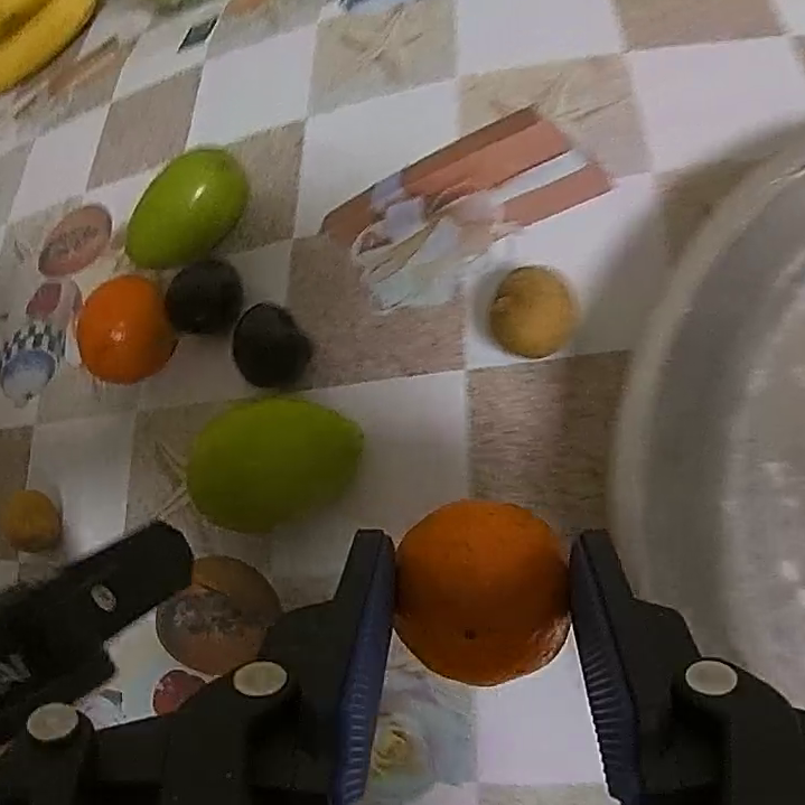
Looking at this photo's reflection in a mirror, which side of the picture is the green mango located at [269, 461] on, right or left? right
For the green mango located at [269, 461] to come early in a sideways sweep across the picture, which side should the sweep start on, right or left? left
